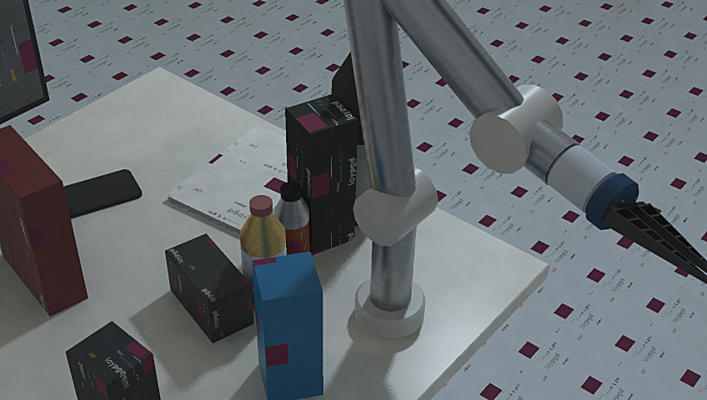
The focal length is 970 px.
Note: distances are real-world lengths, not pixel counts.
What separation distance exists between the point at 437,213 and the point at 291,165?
0.866ft

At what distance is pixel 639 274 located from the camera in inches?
102.02

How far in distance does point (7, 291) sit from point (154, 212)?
25.2cm

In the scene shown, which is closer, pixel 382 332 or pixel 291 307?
pixel 291 307

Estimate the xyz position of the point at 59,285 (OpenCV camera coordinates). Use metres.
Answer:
(-0.399, 0.116, 1.315)

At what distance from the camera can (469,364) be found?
7.669ft

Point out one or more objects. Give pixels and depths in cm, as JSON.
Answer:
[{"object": "phone", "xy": [102, 192], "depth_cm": 153.0}, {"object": "box", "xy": [37, 227], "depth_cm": 124.0}, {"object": "bottle", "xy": [293, 217], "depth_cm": 135.0}, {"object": "book", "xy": [236, 179], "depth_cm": 155.7}]

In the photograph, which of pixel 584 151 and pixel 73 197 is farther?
pixel 73 197

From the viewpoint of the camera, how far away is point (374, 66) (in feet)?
3.574

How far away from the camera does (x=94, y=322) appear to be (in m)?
1.326

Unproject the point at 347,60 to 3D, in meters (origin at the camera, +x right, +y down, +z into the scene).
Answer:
(-0.009, -0.194, 1.349)

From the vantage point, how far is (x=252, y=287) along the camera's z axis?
132.1 centimetres

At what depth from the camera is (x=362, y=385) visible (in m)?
1.250

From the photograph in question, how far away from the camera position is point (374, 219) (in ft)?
3.934

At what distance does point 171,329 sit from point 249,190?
0.988 ft

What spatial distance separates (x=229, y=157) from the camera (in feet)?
5.259

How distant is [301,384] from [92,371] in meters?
0.260

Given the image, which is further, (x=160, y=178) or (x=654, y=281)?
(x=654, y=281)
